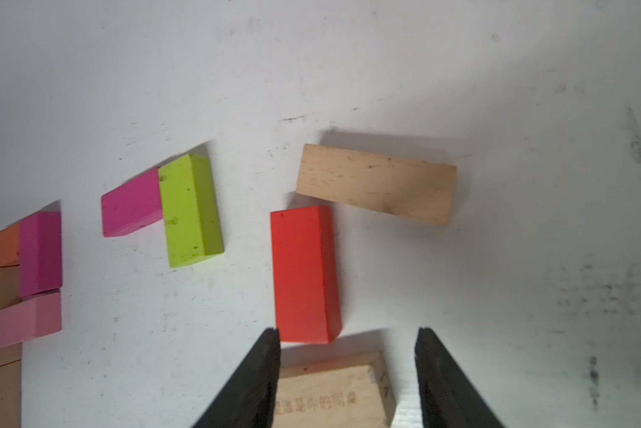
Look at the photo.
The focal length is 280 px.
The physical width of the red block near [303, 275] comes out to 3.2 centimetres.
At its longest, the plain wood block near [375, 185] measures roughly 7.5 centimetres.
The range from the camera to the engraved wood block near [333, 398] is 12.7 centimetres.
